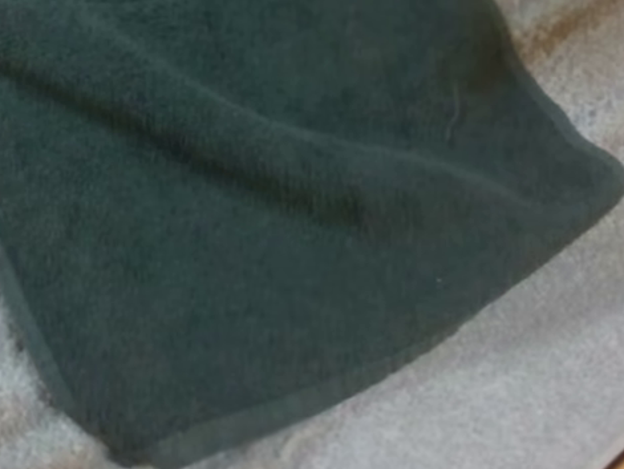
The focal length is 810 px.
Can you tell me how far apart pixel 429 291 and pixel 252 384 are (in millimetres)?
97

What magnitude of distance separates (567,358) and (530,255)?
5.4cm

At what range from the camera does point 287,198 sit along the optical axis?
0.366 metres

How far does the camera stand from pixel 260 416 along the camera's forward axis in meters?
0.345

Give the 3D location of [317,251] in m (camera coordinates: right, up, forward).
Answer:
(0.003, -0.008, 0.367)

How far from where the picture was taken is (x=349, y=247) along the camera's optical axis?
0.372 m

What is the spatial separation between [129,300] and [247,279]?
0.052 metres

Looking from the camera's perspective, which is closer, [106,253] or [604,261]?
[106,253]

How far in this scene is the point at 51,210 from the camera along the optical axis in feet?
1.089

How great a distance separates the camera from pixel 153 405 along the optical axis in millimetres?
331

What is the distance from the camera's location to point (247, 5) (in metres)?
0.381

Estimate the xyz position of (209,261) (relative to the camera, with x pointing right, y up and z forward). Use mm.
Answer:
(-45, -12, 350)

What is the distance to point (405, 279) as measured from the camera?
380 mm

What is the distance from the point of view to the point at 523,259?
1.352ft

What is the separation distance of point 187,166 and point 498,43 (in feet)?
0.601

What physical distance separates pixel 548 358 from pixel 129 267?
0.211 metres

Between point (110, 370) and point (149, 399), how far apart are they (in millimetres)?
20

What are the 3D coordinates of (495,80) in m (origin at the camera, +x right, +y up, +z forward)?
(0.095, 0.080, 0.422)

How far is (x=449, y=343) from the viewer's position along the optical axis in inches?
15.25
